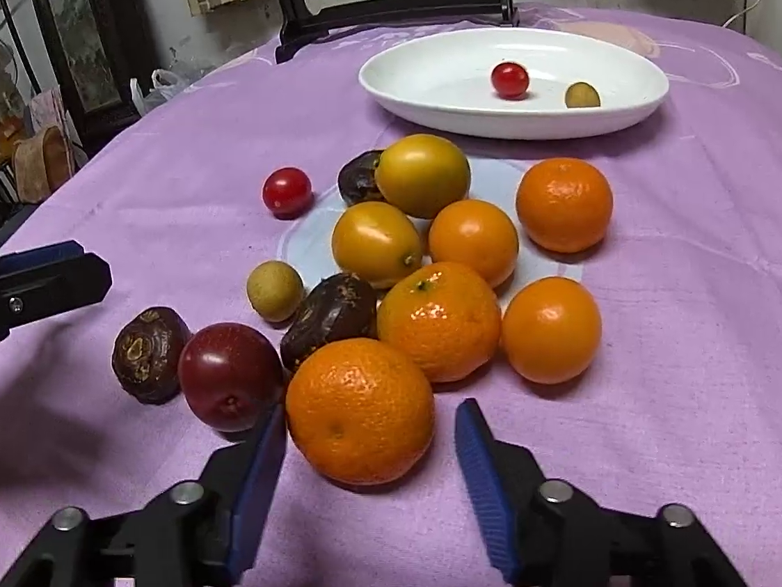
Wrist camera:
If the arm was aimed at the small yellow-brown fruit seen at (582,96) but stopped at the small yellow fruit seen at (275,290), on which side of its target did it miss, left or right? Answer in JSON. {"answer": "left"}
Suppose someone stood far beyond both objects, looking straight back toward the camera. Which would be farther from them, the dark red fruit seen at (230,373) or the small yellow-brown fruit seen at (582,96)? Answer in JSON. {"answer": "the dark red fruit"}
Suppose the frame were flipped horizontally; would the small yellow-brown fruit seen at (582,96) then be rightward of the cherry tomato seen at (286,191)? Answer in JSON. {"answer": "no"}
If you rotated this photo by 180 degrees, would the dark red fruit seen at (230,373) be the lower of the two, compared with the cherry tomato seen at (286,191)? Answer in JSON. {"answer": "no"}
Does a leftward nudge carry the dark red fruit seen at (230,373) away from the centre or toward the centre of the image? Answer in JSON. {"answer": "away from the centre"}
